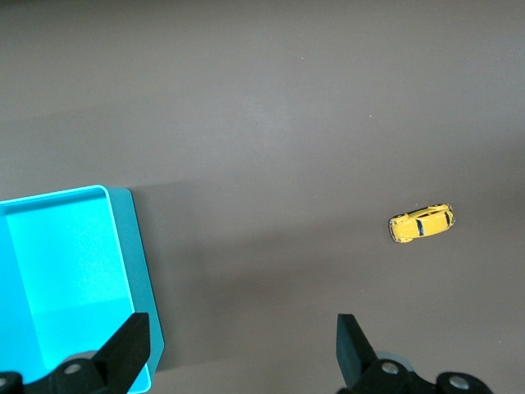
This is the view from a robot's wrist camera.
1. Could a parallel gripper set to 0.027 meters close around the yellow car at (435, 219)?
no
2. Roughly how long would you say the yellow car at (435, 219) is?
It's 110 millimeters long.
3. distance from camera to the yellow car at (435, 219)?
529 millimeters, roughly.
